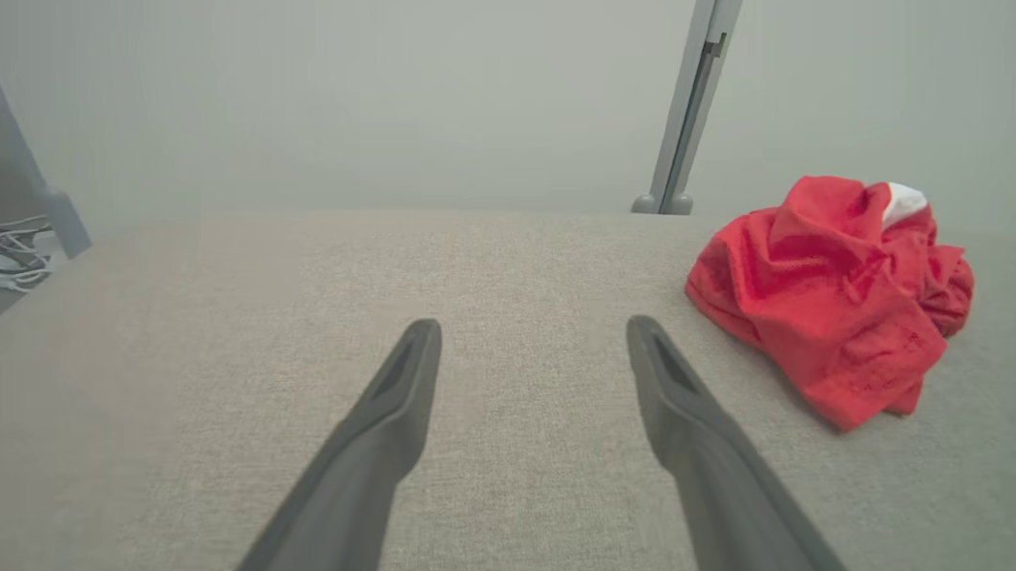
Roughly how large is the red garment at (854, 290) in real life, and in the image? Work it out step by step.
Physical size ≈ 12.4 cm
Edge pixels: (761, 210), (936, 360)
Size in the image = √((936 - 761)² + (360 - 210)²) = 230 px
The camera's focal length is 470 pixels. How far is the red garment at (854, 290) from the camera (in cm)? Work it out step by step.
Depth = focal length × physical size / size in the image = 470 × 12.4 / 230 = 25.3 cm
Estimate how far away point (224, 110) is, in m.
0.659
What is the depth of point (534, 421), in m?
0.238
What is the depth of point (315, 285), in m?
0.323
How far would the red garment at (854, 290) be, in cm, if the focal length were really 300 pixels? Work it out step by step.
Depth = focal length × physical size / size in the image = 300 × 12.4 / 230 = 16.2 cm
